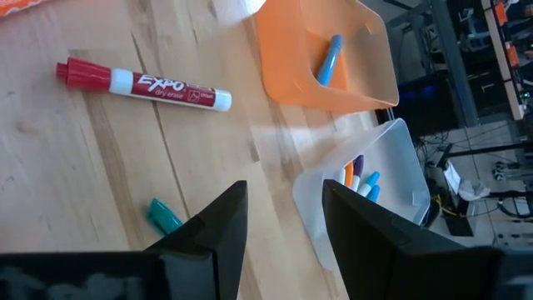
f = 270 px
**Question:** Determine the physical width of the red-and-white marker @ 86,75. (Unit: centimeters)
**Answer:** Probably around 1.6 centimeters.

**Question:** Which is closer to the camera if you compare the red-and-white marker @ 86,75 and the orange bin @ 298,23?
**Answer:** The red-and-white marker is closer to the camera.

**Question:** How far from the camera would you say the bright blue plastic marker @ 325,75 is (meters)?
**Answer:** Maybe 0.339 meters.

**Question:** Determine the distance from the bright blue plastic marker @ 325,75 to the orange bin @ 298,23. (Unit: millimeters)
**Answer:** 109 millimeters or so.

